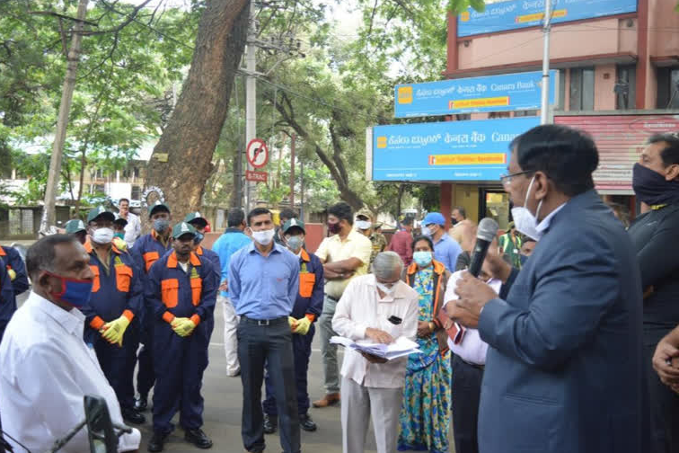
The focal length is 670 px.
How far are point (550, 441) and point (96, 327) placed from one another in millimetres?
5073

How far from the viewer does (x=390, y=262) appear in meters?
5.26

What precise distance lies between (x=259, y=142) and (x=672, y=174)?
1162cm

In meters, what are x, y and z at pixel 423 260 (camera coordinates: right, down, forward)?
(0.81, 0.32, 6.48)

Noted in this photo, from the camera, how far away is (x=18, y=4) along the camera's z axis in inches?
589

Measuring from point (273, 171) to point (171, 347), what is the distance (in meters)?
47.0

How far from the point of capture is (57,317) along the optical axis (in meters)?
2.87

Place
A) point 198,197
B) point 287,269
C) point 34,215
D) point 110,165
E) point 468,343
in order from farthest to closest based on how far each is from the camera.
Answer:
point 34,215, point 110,165, point 198,197, point 287,269, point 468,343

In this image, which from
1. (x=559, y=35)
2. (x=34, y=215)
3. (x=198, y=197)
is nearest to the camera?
(x=198, y=197)

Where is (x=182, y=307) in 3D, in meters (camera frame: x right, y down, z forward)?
(-1.51, 0.78, 6.50)

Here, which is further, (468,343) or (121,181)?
(121,181)

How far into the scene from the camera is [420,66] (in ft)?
74.4

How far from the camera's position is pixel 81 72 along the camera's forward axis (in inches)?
726

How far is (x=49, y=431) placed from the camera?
8.97 feet

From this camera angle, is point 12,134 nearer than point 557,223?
No

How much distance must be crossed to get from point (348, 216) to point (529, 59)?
13.0 m

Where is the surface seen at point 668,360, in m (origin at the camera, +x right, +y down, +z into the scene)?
(1.58, 0.64, 3.23)

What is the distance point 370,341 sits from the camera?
16.7ft

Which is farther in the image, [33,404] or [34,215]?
[34,215]

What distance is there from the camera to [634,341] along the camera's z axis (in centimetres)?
234

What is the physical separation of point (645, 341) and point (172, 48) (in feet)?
43.4

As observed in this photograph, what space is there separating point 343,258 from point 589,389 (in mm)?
5625

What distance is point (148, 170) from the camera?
8586 mm
